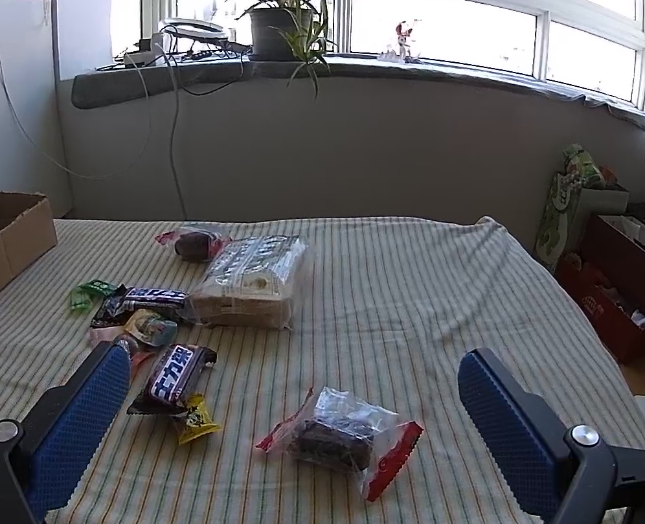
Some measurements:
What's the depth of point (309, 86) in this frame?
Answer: 0.726 m
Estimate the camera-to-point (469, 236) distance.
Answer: 0.471 m
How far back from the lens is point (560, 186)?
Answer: 0.820 m
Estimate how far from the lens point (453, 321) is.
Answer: 0.335 m
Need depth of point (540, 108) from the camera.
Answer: 0.765 m
